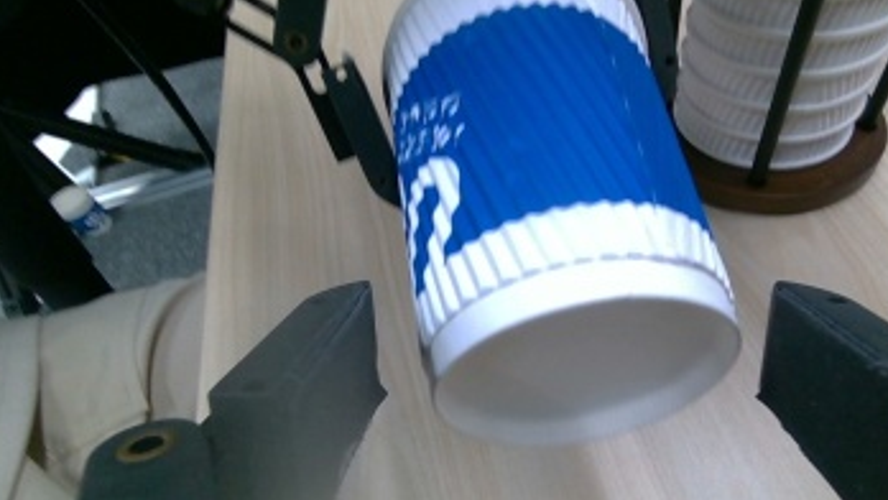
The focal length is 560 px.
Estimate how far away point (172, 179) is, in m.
1.253
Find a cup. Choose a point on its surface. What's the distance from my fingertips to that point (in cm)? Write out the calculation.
Where the fingertips would meet: pixel (566, 312), depth ≈ 11.2 cm
Cup: pixel (580, 338), depth ≈ 9.3 cm
Ahead = object depth − fingertip depth = 9.3 − 11.2 = -1.9 cm
Right of the fingertips ≈ 0.1 cm
Down from the fingertips ≈ 0.3 cm
Total distance = √(ahead² + right² + down²) = √((-1.9)² + 0.1² + 0.3²) = 1.9 cm
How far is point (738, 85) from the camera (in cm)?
21.6
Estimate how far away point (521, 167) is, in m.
0.097
